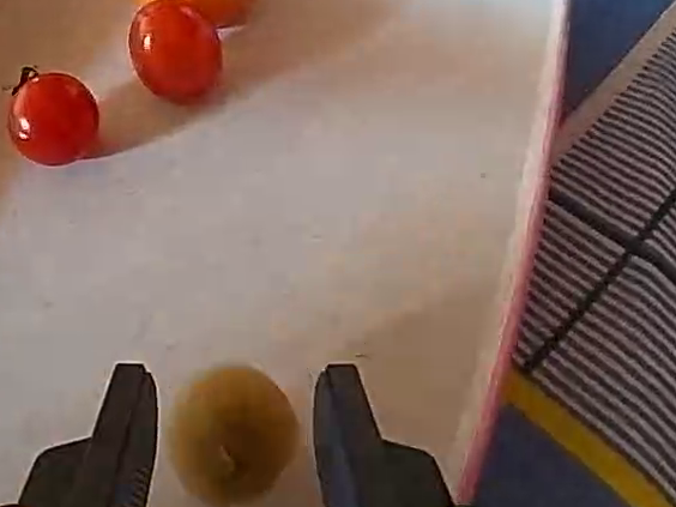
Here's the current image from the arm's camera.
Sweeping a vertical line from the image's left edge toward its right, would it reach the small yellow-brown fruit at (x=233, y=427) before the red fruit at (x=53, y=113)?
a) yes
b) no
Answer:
b
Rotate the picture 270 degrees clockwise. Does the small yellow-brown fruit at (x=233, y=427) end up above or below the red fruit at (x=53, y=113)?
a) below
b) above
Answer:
b
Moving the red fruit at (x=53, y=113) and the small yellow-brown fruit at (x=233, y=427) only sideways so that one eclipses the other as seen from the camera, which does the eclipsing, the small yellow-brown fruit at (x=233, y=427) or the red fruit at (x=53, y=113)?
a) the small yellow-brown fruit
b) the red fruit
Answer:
a
